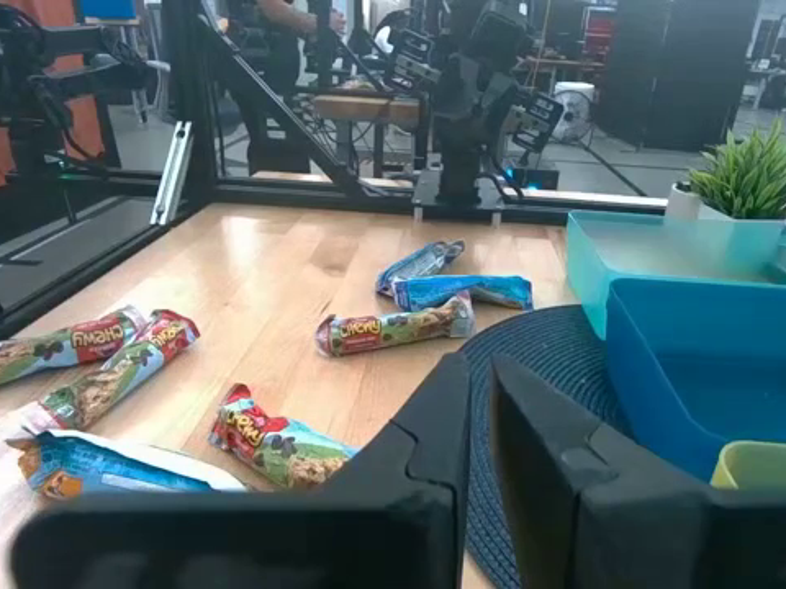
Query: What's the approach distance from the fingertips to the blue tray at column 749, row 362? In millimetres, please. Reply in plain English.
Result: It's 294 millimetres.
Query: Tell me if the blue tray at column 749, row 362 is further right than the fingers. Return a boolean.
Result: true
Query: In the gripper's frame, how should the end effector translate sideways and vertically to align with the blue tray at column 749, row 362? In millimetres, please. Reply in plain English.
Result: The gripper should go 251 millimetres to the right and 154 millimetres down.
